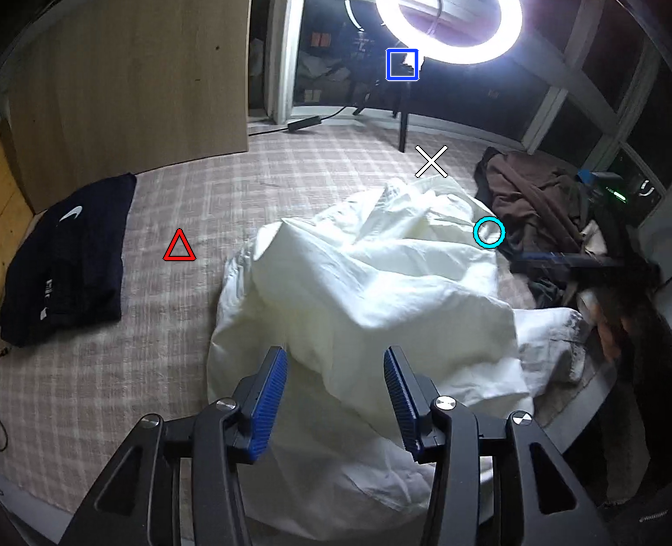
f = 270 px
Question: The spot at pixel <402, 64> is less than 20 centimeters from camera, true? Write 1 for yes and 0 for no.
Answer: 0

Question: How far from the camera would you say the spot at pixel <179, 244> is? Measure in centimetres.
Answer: 30.7 centimeters

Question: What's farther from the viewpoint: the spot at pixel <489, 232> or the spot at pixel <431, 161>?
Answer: The spot at pixel <431, 161>

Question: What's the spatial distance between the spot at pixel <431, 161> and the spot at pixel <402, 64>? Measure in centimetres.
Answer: 22.2 centimeters

